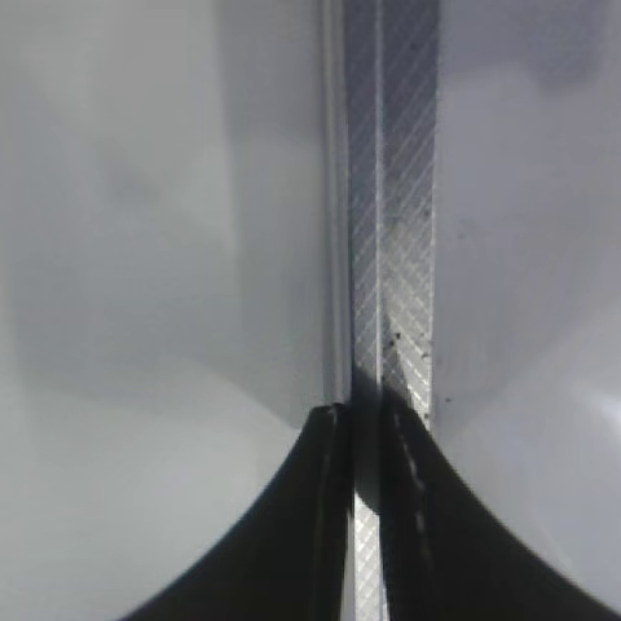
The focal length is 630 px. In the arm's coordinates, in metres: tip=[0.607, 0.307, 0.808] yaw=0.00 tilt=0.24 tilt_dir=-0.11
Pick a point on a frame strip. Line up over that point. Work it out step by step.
Frame strip: at (391, 259)
Going straight down, the gripper lands at: (343, 406)
Gap right in the image ≈ 0.005 m
Gap up in the image ≈ 0.039 m
Image right, in the arm's axes = (cos(yaw), sin(yaw)) = (cos(0.00), sin(0.00)) = (1.000, 0.000)
Image up, in the arm's axes = (-sin(yaw), cos(yaw)) = (0.000, 1.000)
Move = gap right · image right + gap up · image up = 0.005 · (1.000, 0.000) + 0.039 · (0.000, 1.000) = (0.005, 0.039) m
Goal = tip + move = (0.607, 0.307) + (0.005, 0.039) = (0.612, 0.346) m
Distance to move = √(0.005² + 0.039²) = 0.039 m
Lined up before the move (within 0.02 m)? 0.039 ≥ 0.02, so no
